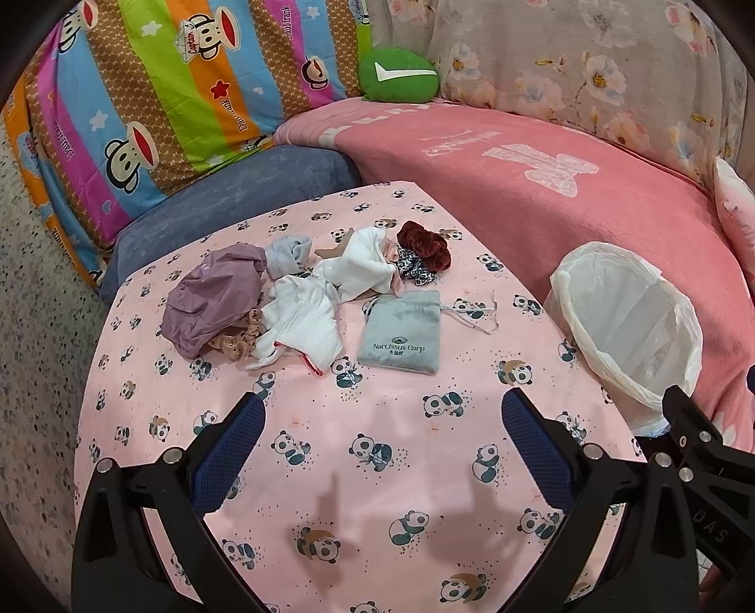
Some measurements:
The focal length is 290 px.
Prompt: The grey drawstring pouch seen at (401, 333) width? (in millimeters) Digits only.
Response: 75

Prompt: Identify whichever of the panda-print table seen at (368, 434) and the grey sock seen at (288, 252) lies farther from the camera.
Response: grey sock

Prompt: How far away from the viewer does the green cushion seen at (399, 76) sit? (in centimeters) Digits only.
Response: 93

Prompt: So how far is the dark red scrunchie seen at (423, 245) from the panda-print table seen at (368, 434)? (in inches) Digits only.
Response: 8

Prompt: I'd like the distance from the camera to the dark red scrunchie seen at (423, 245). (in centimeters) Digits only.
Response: 32

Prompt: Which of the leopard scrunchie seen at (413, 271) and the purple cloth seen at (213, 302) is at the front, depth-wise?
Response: purple cloth

